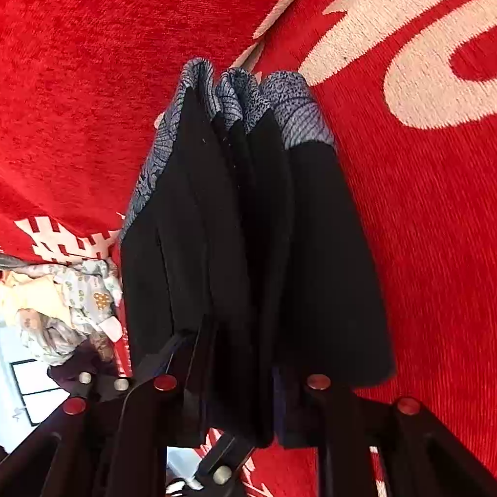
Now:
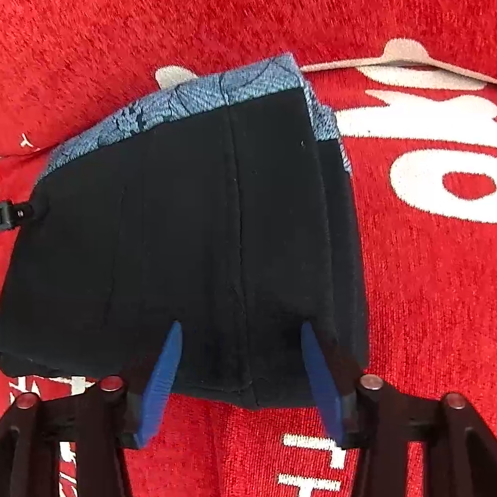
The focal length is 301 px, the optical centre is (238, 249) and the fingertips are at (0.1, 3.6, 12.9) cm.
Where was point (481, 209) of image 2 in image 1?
out of view
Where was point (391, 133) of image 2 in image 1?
[368, 43]
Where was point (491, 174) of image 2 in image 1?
out of view
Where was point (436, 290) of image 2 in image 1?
[490, 245]
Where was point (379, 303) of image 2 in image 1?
[417, 284]
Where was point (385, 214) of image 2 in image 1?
[397, 159]
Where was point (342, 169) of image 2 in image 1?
[285, 147]
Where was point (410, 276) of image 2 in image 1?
[447, 235]
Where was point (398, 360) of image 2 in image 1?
[454, 358]
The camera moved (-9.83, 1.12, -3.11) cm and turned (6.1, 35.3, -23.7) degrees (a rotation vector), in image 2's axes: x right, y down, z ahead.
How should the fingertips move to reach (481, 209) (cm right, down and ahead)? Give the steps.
Match in image 1: out of view, so can't triangulate
Estimated depth ~ 15.6 cm
Right of the camera ~ 16.8 cm
Down from the camera ~ -2.8 cm
From the fingertips = (right, down, depth) - fingertips = (16.8, -2.8, 15.6) - (0.1, 3.6, 12.9) = (16.7, -6.4, 2.7) cm
Would the fingertips close on that exact spot? no
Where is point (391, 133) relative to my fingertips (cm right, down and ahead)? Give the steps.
Match in image 1: (368, 43)
Lens distortion: large, but it has little effect on this depth
With the camera's turn undone = (368, 43) rotated by (-6.1, -35.3, 23.7) degrees = (231, 130)
Parallax in x = 231 - 391 = -160 px
Pixels from centre = 231 - 238 = -7 px
Depth = (focal length * move right - pixels from centre * move ahead) / parallax = (301 * (-9.83) - (-7) * (-3.11)) / (-160) = (-2958.83 - 21.77) / (-160) = -2980.6 / (-160) = 18.6 cm
Right of the camera ~ 11.1 cm
Down from the camera ~ -8.4 cm
From the fingertips = (right, down, depth) - fingertips = (11.1, -8.4, 18.6) - (0.1, 3.6, 12.9) = (11.0, -12.0, 5.7) cm
Would the fingertips close on that exact spot? no
